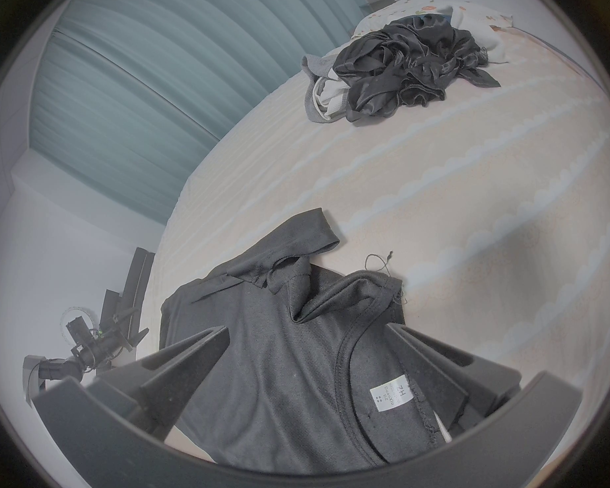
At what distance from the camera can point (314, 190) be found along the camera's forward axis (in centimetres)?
22.5

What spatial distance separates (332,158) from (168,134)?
1739 millimetres

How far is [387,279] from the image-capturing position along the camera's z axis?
0.118 m

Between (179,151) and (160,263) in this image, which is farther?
(179,151)

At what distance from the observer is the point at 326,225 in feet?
0.562

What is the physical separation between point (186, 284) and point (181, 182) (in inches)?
70.84

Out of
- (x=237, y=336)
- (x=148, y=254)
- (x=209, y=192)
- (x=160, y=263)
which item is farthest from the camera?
(x=148, y=254)

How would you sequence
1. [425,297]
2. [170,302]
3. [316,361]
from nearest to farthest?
[425,297]
[316,361]
[170,302]

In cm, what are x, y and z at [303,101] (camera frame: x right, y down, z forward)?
(-0.2, -41.6, 40.9)

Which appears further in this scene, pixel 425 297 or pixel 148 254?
pixel 148 254

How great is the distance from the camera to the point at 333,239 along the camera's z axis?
0.525ft

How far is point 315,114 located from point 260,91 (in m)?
1.214

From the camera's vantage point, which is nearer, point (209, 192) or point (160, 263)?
point (209, 192)

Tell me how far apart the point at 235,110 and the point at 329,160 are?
4.628 ft

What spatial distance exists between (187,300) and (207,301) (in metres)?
0.104

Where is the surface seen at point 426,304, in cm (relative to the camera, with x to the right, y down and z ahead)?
(9.2, 4.5, 10.9)

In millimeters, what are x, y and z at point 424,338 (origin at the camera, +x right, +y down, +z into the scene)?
(57, 45, 65)

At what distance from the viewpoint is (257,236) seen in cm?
25.9

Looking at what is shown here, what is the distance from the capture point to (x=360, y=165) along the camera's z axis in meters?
0.196

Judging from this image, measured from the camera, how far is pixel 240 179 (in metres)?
0.409

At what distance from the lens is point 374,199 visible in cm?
16.9

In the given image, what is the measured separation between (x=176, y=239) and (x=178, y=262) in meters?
0.193

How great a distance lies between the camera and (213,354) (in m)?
0.071
